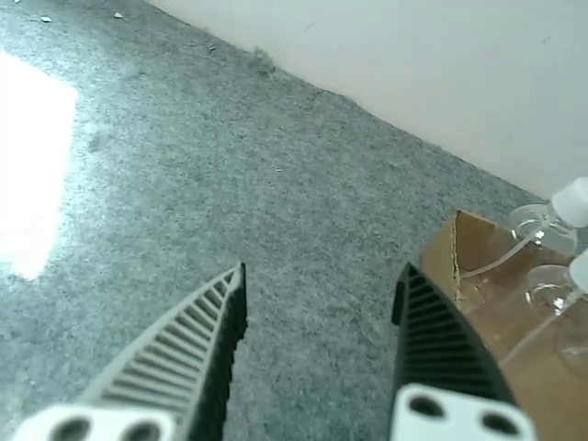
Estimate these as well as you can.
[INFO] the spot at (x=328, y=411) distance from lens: 9.3 inches.
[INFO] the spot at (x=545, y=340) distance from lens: 11.7 inches.
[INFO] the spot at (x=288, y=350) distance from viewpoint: 10.0 inches.
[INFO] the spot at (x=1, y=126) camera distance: 12.5 inches.
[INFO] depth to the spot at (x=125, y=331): 9.4 inches.
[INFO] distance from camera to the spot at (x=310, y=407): 9.3 inches.
